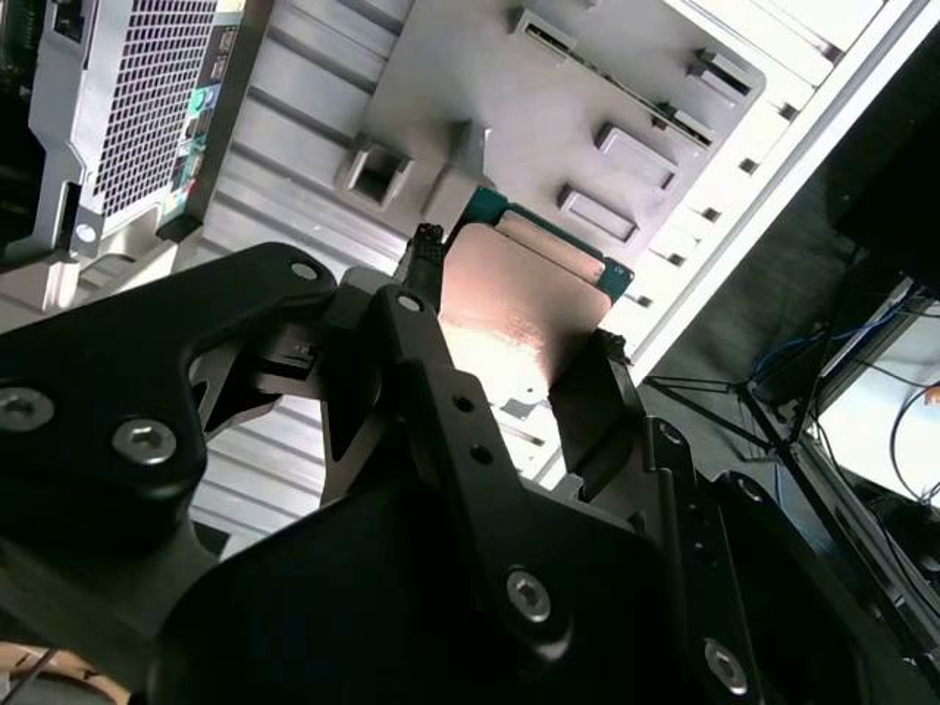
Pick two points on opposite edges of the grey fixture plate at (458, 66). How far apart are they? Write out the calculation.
Physical size ≈ 22.3 cm
Edge pixels: (375, 94), (721, 143)
Apparent size = √((721 − 375)² + (143 − 94)²) = 349 px
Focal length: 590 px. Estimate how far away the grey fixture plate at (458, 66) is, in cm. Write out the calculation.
Depth = focal length × physical size ÷ apparent size = 590 × 22.3 ÷ 349 = 37.7 cm
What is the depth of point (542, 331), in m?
0.147
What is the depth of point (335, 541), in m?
0.066
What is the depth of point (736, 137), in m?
0.390
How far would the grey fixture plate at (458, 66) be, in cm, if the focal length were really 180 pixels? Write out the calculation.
Depth = focal length × physical size ÷ apparent size = 180 × 22.3 ÷ 349 = 11.5 cm
